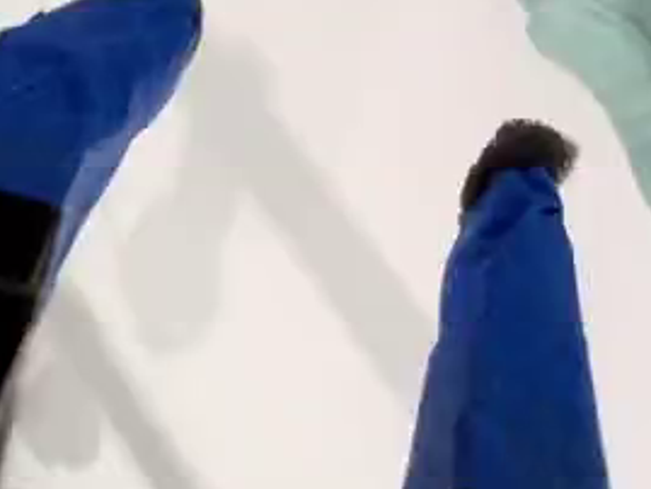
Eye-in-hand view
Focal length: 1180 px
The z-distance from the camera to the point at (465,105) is 25.8 cm.
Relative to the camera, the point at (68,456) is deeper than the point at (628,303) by 21.7 cm.
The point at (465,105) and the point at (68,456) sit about 26.0 cm from each other.
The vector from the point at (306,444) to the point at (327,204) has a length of 8.6 cm.
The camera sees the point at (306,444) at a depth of 35.2 cm.
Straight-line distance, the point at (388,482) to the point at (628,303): 11.6 cm.
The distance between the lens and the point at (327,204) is 30.1 cm.
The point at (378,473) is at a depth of 33.3 cm.
